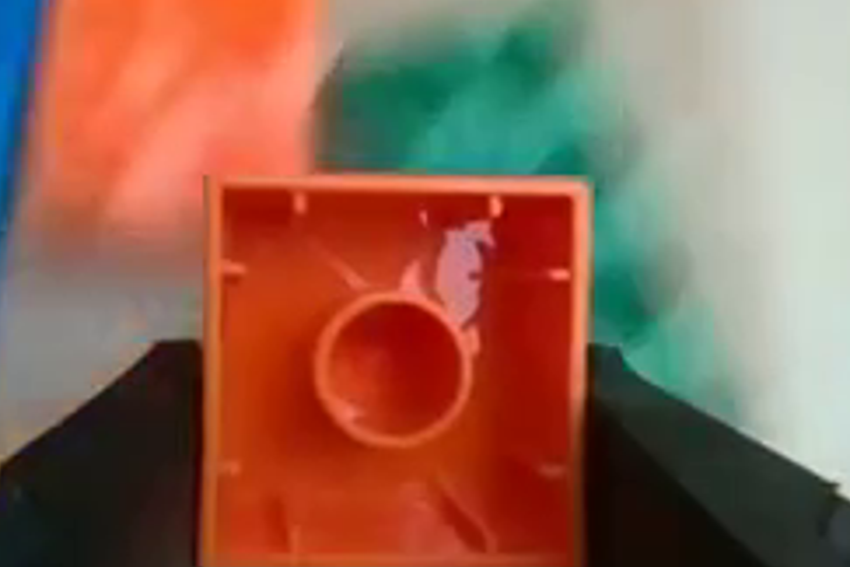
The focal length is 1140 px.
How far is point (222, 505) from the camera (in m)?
0.093
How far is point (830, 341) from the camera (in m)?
0.163
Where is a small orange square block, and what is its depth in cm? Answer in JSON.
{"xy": [393, 372], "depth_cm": 9.6}
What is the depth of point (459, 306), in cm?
9.7
